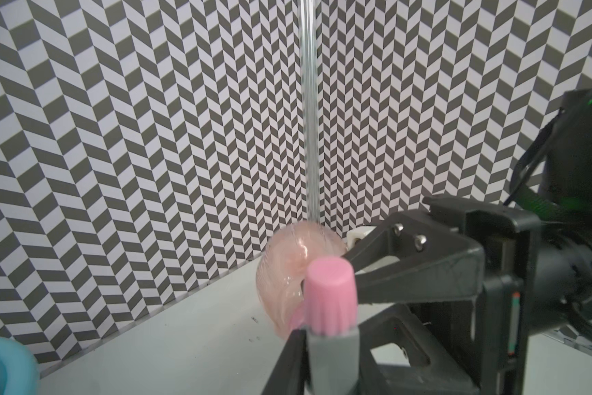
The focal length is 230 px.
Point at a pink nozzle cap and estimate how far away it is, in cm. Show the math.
Pixel: (326, 317)
Opposite edges: (303, 297), (357, 295)
Apparent size = √((357 - 303)² + (297 - 295)²) = 54 px
Physical size ≈ 1.6 cm
Depth = focal length · physical size / apparent size = 230 · 1.6 / 54 = 6.8 cm
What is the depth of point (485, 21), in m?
0.384
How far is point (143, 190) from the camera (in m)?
0.434
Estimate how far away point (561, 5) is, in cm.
32.9
